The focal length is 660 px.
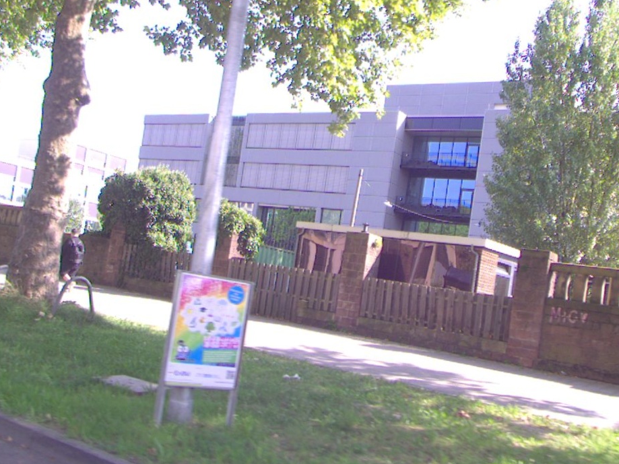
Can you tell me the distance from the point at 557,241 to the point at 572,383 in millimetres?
13796

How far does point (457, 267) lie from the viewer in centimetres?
1700

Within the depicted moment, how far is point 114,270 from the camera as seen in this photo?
2272 cm

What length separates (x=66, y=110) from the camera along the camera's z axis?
11.0 meters

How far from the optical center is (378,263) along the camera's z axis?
1775 cm

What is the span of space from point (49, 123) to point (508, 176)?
60.3ft

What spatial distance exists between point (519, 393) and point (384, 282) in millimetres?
6775

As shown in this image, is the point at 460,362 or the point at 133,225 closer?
the point at 460,362

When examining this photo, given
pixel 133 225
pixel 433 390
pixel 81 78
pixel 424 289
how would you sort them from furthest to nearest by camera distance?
pixel 133 225, pixel 424 289, pixel 81 78, pixel 433 390

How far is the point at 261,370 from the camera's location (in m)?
9.12

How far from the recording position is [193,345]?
17.7 feet

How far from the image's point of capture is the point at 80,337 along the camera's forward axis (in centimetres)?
939

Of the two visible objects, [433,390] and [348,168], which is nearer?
[433,390]

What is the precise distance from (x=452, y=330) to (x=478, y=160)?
126 ft

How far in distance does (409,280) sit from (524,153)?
12.0 meters

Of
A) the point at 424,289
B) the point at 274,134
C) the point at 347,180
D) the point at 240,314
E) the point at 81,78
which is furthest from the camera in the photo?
the point at 274,134

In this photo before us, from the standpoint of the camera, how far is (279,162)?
6380 cm

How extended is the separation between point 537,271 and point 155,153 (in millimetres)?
63809

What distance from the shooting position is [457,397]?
8830mm

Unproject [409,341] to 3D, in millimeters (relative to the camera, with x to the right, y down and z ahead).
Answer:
(2488, 2603, 16093)

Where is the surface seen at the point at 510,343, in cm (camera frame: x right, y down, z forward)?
(457, 242, 1464)

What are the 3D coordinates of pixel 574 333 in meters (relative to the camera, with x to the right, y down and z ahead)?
(5.79, 2.10, 14.00)
